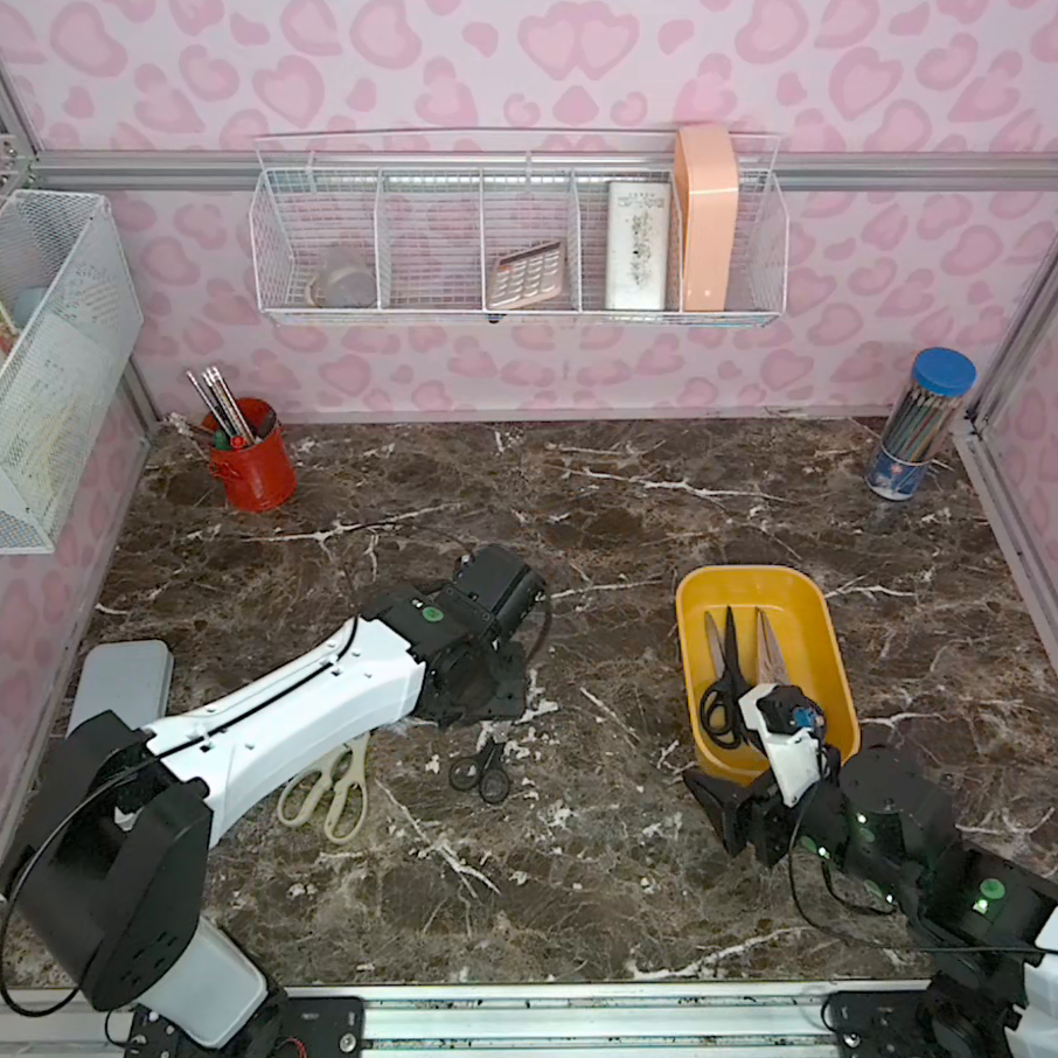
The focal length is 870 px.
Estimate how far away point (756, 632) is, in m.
0.994
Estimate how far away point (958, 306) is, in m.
1.142
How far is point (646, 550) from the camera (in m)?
1.090
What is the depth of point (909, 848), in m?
0.615
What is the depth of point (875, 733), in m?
0.932
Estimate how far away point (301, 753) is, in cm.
52.0
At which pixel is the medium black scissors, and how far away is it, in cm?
(481, 772), 90.5 cm
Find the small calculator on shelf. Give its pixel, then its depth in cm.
(533, 275), 95.7 cm
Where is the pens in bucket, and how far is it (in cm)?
(232, 430), 110.2 cm
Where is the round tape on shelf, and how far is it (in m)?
(339, 286), 0.952 m
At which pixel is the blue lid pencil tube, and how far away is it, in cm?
(920, 422), 103.8 cm
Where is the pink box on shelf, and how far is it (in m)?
(705, 166), 0.829 m
